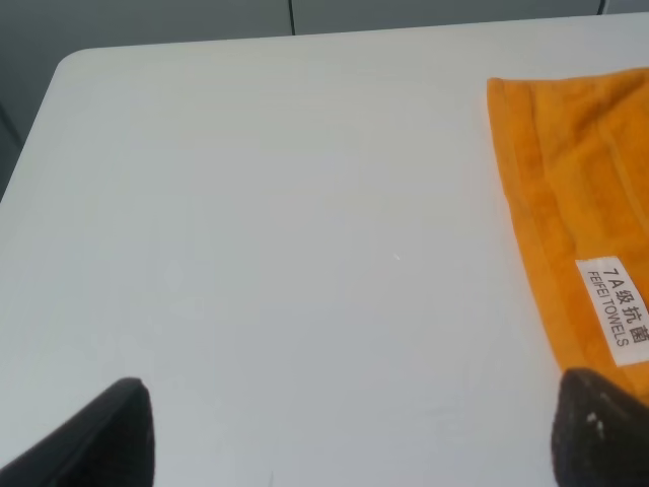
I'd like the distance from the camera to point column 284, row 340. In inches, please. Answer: It's roughly 16.8 inches from the lens.
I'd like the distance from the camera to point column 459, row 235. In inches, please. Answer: It's roughly 18.9 inches from the lens.
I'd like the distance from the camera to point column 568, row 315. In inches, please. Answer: It's roughly 16.7 inches from the lens.
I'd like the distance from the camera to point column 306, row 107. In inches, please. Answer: It's roughly 23.2 inches from the lens.
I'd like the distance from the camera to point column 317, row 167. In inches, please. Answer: It's roughly 21.1 inches from the lens.
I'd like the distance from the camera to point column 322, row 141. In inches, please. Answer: It's roughly 21.9 inches from the lens.
